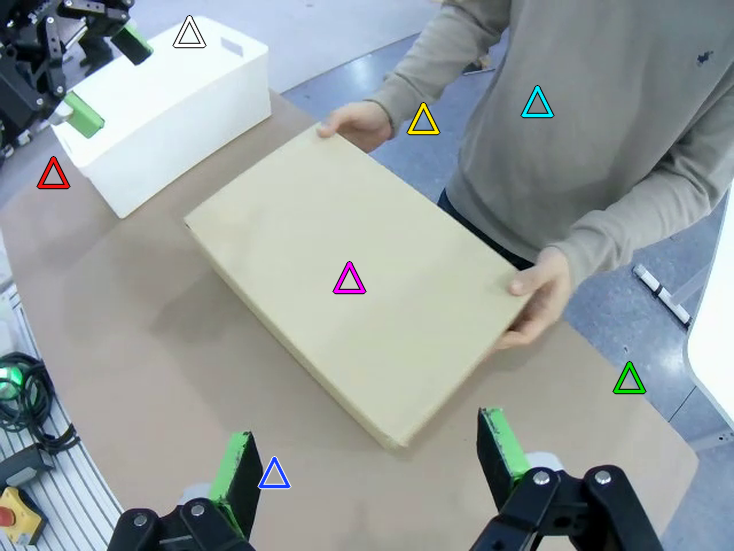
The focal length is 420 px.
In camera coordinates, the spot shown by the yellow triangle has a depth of 85.2 inches.
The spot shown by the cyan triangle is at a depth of 19.0 inches.
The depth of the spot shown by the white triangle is 25.8 inches.
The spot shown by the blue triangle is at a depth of 17.3 inches.
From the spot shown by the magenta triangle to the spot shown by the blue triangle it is 9.5 inches.
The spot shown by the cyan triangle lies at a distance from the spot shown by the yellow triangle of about 71.3 inches.
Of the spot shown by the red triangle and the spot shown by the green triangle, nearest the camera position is the spot shown by the red triangle.
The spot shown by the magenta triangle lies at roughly 16.6 inches from the camera.
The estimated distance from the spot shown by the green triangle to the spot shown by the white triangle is 70.9 inches.
